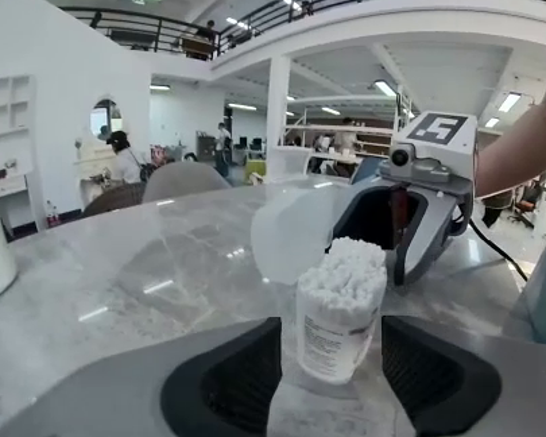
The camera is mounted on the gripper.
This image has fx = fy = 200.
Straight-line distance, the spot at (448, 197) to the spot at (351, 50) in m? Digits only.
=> 4.10
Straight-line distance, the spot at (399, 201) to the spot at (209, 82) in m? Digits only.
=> 6.09
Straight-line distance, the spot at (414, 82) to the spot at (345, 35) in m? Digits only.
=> 2.45
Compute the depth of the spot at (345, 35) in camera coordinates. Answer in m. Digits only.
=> 2.08
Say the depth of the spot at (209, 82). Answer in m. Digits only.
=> 4.83
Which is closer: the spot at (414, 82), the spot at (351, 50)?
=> spot at (351, 50)
